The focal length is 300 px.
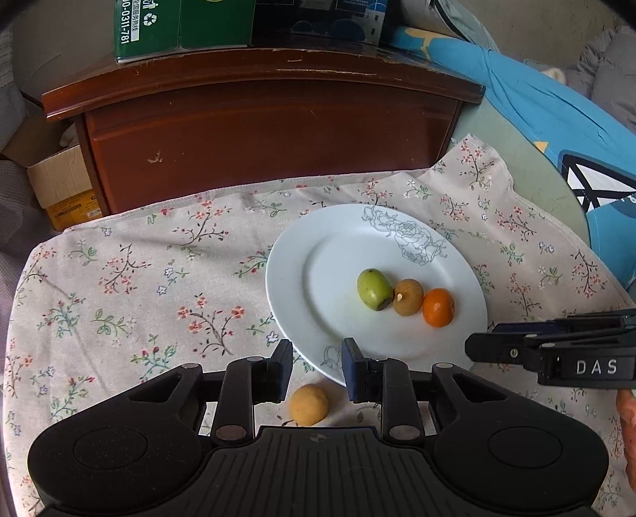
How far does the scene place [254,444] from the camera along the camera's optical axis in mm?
57

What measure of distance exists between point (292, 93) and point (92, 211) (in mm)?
348

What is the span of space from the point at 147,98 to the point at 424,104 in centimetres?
30.1

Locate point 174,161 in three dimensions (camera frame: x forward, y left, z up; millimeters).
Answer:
(244, 136, 108)

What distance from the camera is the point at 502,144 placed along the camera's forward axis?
303mm

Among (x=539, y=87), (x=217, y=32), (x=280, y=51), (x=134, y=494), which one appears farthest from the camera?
(x=539, y=87)

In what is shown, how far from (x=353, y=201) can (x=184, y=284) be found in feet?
0.69

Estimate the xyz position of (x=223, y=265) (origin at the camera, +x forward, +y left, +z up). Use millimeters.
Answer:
(248, 82, 8)

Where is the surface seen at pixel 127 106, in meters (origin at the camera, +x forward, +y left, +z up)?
(0.180, 0.159, 0.141)

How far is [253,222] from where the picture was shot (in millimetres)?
283

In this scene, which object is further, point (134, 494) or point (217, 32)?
point (217, 32)

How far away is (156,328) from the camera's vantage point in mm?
207

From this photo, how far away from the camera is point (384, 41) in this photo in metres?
0.42

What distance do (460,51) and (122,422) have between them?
0.51 m

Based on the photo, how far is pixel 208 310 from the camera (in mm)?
225

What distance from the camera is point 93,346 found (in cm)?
18.4

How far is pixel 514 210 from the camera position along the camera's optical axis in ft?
0.97

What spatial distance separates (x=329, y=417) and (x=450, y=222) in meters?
0.28

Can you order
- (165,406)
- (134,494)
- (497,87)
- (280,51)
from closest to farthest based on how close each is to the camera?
(134,494), (165,406), (280,51), (497,87)

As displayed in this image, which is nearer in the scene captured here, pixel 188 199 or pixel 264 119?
pixel 264 119

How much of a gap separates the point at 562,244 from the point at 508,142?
14.4cm

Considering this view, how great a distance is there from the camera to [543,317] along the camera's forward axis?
0.863 ft

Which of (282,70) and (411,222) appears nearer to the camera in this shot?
(282,70)
